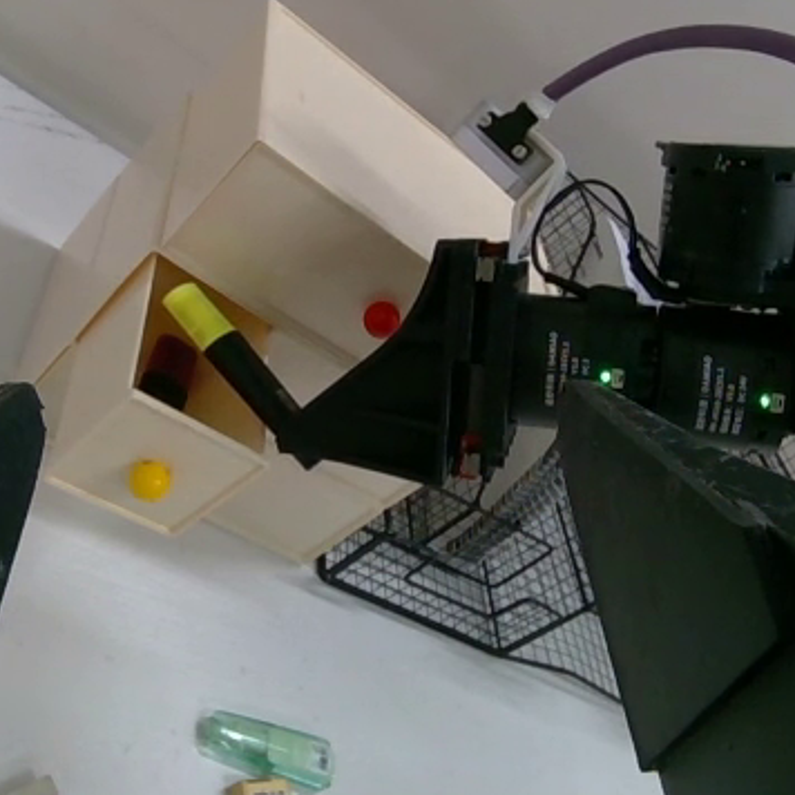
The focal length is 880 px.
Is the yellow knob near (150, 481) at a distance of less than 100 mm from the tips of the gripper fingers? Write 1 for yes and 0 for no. 0
